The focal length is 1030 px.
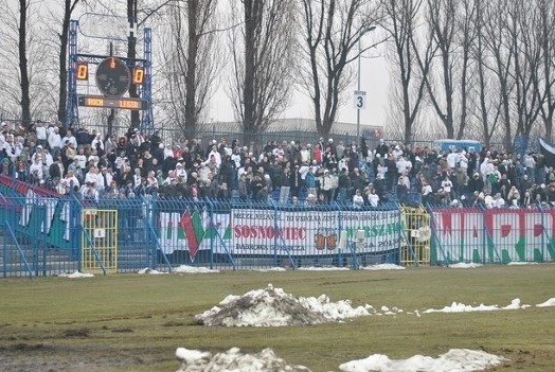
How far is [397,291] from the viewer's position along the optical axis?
70.1 feet

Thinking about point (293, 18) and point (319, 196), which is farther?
point (293, 18)

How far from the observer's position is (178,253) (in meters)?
30.2

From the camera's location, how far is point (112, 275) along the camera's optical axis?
27.6 m

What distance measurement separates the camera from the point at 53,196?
28.8 meters

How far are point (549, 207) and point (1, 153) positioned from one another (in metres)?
20.6

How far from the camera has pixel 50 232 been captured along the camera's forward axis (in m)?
27.2

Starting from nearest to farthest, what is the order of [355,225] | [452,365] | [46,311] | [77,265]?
[452,365] < [46,311] < [77,265] < [355,225]

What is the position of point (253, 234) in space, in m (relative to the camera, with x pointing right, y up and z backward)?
(-0.73, -1.48, -31.53)

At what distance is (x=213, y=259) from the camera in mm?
30638

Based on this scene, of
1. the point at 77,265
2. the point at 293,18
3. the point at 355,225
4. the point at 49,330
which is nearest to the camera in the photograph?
the point at 49,330

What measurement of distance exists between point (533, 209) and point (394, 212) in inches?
254

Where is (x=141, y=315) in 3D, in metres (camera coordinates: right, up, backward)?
(-2.20, -2.09, -16.72)

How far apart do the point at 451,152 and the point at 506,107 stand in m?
18.8

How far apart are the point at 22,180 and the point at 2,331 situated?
55.4ft

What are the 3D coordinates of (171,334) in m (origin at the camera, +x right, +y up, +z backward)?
(-1.42, -1.98, -13.81)

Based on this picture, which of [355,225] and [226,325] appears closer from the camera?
[226,325]

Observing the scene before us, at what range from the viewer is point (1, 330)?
14368 millimetres

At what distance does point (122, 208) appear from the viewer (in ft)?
95.2

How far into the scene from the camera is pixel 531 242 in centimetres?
3768

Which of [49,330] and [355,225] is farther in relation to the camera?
[355,225]

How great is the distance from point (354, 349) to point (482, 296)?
8.87 metres

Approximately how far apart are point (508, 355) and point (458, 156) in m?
32.5
